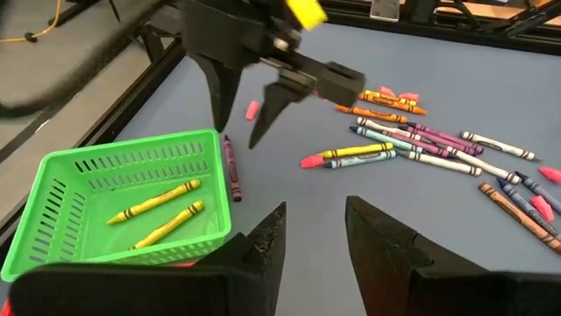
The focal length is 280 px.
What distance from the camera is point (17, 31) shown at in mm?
2120

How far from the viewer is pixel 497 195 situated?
29.0 cm

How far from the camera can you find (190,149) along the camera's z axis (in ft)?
0.911

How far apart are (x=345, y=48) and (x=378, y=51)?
53 mm

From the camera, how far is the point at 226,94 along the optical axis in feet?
0.847

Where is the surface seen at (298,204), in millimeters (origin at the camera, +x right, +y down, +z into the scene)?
(16, 45, 287)

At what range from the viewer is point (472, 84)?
41.4cm

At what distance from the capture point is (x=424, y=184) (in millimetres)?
306

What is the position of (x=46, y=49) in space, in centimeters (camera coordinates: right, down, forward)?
(-167.7, -78.8, 199.4)

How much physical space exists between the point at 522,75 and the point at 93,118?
1815 millimetres

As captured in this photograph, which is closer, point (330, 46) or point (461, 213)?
point (461, 213)

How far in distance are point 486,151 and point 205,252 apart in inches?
13.19

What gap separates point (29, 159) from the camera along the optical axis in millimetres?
1370

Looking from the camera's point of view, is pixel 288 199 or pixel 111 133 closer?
pixel 288 199

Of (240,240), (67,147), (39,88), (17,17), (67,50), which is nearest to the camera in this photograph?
(240,240)

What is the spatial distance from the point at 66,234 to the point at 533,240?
42.7 centimetres

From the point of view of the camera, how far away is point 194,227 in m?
0.268

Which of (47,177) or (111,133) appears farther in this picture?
(111,133)

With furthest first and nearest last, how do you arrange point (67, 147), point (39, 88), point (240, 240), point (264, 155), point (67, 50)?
1. point (67, 50)
2. point (39, 88)
3. point (67, 147)
4. point (264, 155)
5. point (240, 240)

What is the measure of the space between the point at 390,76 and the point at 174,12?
32.0 cm

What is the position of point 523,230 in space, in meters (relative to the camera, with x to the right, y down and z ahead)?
(0.235, 0.068, 0.274)

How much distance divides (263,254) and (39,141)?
1.865 m

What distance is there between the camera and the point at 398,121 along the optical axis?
360mm
